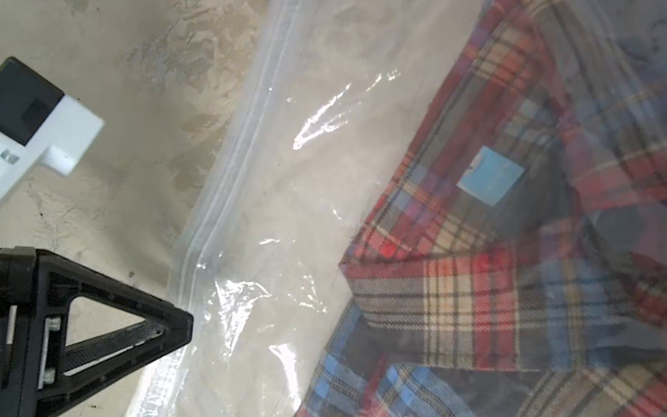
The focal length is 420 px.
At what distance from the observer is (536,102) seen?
212mm

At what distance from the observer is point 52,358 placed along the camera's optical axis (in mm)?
185

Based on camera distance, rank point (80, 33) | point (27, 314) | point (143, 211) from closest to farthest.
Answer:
point (27, 314), point (143, 211), point (80, 33)

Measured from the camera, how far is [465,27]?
237mm

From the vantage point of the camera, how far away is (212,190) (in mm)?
287

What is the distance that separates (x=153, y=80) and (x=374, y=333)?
236 mm

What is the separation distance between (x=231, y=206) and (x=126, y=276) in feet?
0.325

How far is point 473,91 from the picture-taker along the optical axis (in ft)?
0.749

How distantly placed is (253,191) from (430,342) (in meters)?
0.141

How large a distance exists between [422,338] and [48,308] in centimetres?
17.4

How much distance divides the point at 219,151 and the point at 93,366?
0.145m

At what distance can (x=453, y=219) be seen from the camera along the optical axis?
0.719 feet

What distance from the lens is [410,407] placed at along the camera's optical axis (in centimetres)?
21.9

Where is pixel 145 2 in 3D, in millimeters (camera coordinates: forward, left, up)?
(330, 145, 147)

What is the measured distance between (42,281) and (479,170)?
0.690 feet

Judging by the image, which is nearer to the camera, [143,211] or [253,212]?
[253,212]

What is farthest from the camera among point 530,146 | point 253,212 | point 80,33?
point 80,33

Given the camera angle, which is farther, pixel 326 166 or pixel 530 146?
pixel 326 166

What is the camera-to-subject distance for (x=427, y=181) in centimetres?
23.2

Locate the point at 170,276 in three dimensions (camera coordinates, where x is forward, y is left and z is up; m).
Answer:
(0.289, 0.113, -0.044)

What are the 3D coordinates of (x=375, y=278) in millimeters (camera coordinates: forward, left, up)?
(228, -23, -36)

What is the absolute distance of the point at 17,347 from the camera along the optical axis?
17.4cm

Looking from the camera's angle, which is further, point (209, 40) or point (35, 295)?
point (209, 40)
